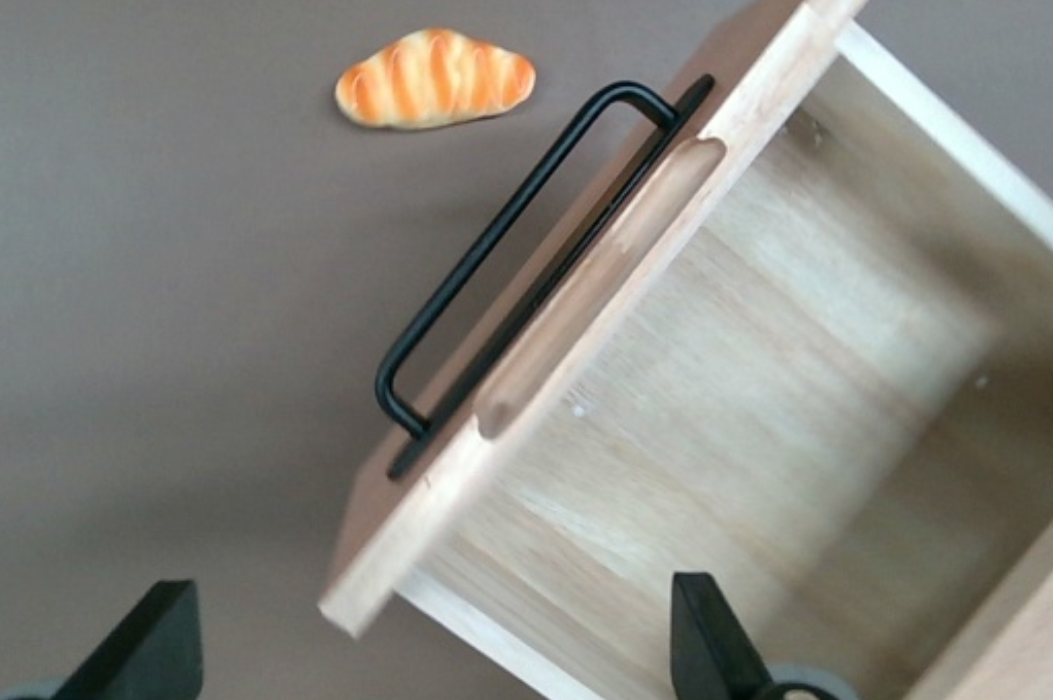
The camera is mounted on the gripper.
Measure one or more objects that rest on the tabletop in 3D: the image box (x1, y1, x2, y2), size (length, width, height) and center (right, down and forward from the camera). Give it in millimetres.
croissant: [336, 29, 536, 130]; [129, 61, 36]; [-61, -181, 527] mm

